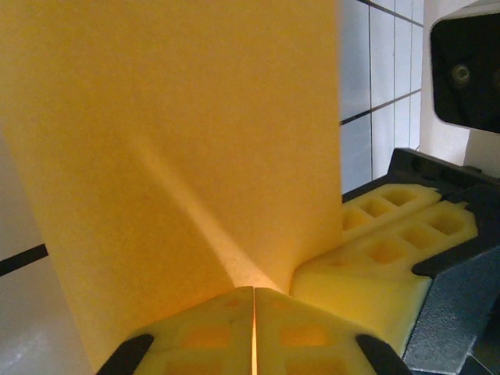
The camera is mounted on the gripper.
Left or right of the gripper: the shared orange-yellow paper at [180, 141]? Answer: Left.
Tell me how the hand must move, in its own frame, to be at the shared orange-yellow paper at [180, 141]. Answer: 0.021 m to the left, 0.046 m up, 0.016 m forward.
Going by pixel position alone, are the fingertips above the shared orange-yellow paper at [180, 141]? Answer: No.
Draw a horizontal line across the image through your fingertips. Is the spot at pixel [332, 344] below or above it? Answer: Below.
